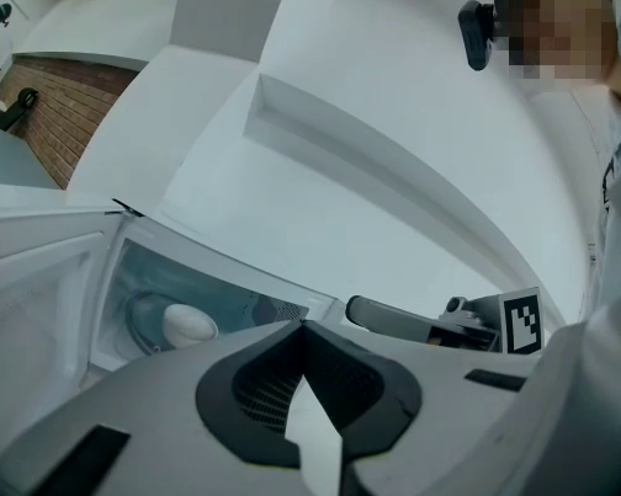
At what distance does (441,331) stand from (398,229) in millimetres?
592

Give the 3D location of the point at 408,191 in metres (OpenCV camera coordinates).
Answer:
(0.390, -0.217, 0.663)

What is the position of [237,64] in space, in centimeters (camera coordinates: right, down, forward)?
(-20.9, -51.7, 35.5)

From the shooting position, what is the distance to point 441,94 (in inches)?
20.24

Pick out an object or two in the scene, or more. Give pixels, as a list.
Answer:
- bowl [185, 326]
- glass turntable [141, 329]

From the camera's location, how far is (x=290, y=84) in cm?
41.3

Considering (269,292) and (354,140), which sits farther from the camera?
(354,140)

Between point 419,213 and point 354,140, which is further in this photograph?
point 419,213

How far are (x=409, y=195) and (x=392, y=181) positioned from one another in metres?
0.092

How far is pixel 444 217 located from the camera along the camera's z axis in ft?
2.299

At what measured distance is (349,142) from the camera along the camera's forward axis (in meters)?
0.581

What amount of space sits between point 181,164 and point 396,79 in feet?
2.468

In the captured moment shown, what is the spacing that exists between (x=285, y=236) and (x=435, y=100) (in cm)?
78.5

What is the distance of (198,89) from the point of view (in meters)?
0.343

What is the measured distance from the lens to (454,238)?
71.6cm

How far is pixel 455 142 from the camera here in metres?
0.525

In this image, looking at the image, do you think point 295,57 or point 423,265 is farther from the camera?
point 423,265

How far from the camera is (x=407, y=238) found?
669 millimetres
